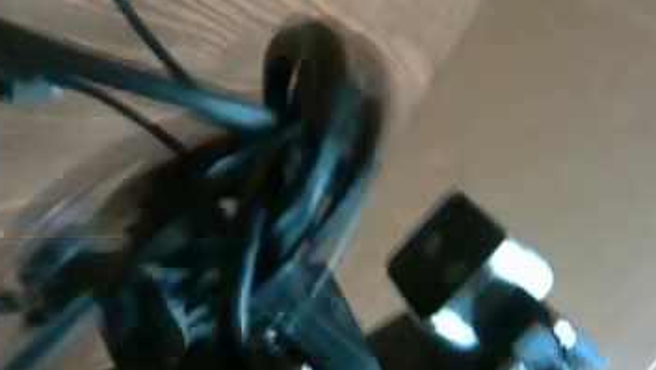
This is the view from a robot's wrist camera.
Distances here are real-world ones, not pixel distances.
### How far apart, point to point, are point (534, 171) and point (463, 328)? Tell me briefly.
Somewhere around 68.7 cm.

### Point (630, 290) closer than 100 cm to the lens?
yes

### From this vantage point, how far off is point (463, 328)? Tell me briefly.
Roughly 20.1 cm from the viewpoint.

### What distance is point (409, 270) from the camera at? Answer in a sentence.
The depth is 22.2 cm.

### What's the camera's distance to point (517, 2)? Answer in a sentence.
I'd say 83.8 cm.

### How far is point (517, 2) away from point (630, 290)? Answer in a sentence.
The distance is about 39.6 cm.

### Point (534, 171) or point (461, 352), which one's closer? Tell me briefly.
Point (461, 352), by the look of it.

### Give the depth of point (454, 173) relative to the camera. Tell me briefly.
About 88.4 cm.

